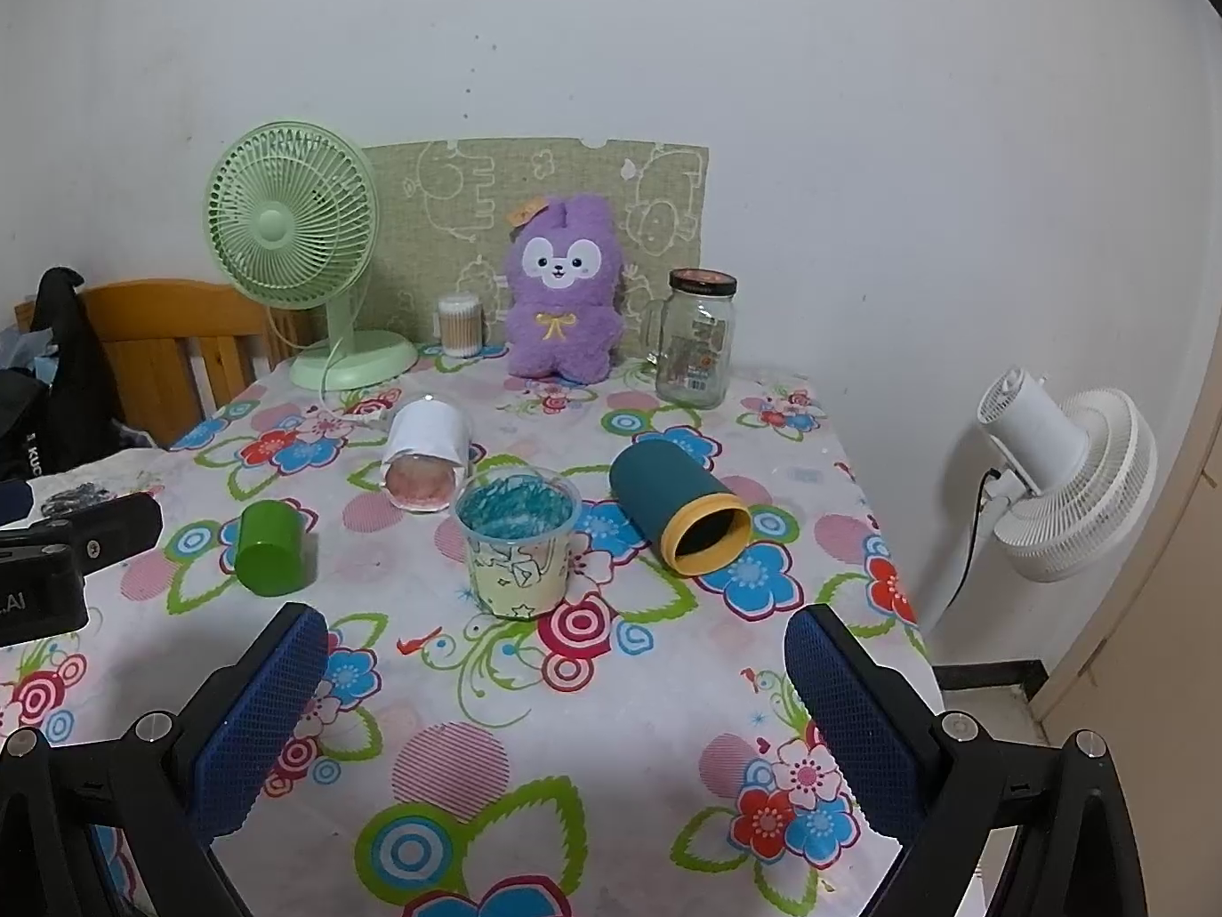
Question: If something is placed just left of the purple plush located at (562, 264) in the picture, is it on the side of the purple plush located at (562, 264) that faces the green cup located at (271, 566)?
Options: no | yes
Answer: yes

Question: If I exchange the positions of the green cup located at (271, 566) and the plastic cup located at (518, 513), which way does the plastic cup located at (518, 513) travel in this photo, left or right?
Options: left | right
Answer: left

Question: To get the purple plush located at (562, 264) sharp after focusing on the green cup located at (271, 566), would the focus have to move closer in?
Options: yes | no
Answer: no

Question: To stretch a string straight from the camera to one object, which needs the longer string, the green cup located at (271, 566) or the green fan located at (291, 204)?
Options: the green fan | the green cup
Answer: the green fan

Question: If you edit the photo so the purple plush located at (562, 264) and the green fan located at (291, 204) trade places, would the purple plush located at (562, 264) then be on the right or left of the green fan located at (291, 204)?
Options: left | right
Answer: left

